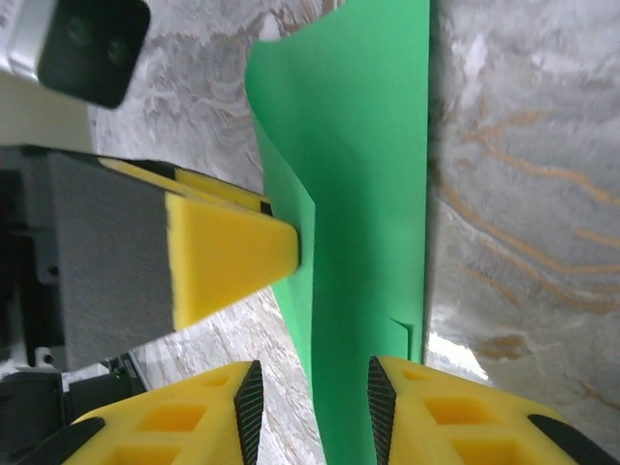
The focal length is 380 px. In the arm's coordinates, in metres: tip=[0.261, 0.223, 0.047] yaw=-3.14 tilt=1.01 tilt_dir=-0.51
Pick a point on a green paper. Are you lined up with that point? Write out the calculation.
Green paper: pixel (339, 89)
Going straight down, the gripper lands at: (405, 348)
Gap right in the image ≈ -0.023 m
Gap up in the image ≈ 0.083 m
Image right, in the arm's axes = (cos(yaw), sin(yaw)) = (cos(-3.14), sin(-3.14)) = (-1.000, -0.002)
Image up, in the arm's axes = (-sin(yaw), cos(yaw)) = (0.002, -1.000)
Move = gap right · image right + gap up · image up = -0.023 · (-1.000, -0.002) + 0.083 · (0.002, -1.000) = (0.023, -0.083) m
Target = tip + move = (0.261, 0.223) + (0.023, -0.083) = (0.284, 0.140) m
Distance to move = √(0.023² + (-0.083)²) = 0.086 m
Lined up (within 0.02 m)? 0.086 ≥ 0.02, so no
